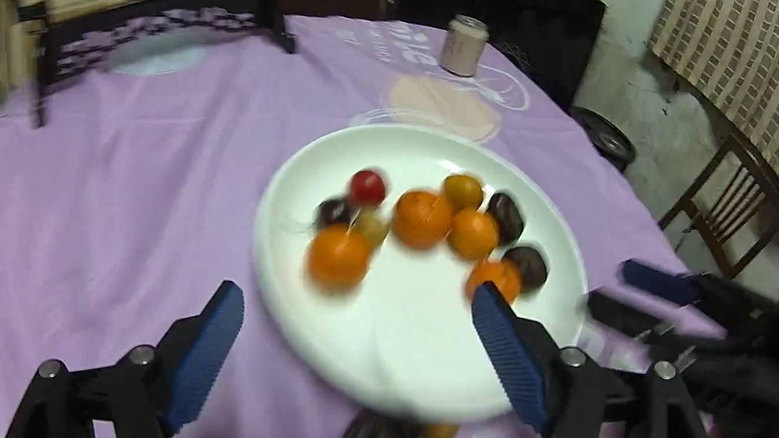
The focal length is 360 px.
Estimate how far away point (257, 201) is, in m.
0.280
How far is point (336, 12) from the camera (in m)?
1.122
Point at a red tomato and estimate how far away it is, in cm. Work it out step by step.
Location: (367, 187)
Endpoints: (348, 187), (385, 187)
Size in the image = 385 - 348 = 37 px
True size ~ 2.8 cm
Depth = focal length * true size / size in the image = 360 * 2.8 / 37 = 27.2 cm
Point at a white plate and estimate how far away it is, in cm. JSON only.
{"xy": [399, 343], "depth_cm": 21.3}
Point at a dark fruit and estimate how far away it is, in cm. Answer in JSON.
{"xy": [530, 262], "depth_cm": 24.7}
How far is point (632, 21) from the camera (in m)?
1.090
